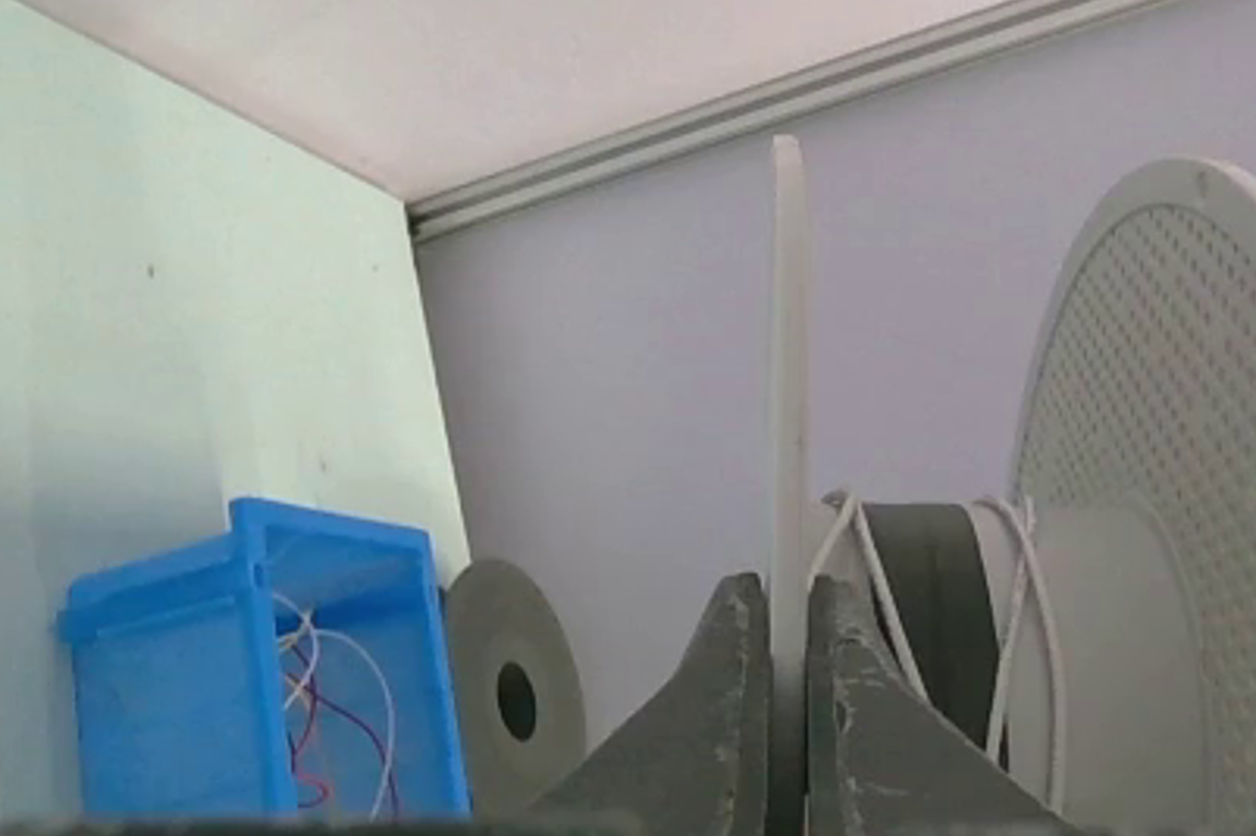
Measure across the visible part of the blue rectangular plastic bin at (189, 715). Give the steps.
Real size ≈ 17.7 cm
Edges: (73, 659), (446, 659)
Size in pixels = 446 - 73 = 373 px
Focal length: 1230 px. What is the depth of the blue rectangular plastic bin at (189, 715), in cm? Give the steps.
Depth = focal length × real size / size in pixels = 1230 × 17.7 / 373 = 58.4 cm
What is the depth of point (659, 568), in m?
0.99
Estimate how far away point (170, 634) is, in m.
0.55
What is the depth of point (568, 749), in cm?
88.5
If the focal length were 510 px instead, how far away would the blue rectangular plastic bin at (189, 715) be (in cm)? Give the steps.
Depth = focal length × real size / size in pixels = 510 × 17.7 / 373 = 24.2 cm
